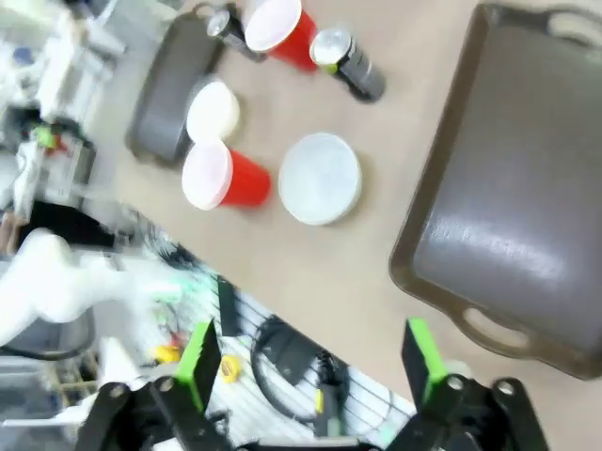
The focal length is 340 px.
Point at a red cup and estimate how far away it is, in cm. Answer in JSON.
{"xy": [220, 176], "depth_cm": 44.2}
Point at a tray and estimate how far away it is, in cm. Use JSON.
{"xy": [189, 54], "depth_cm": 68.3}
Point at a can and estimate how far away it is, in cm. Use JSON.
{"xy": [335, 52], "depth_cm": 33.9}
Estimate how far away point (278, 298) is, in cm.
50.2
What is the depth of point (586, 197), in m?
0.274
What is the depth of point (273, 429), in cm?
66.7
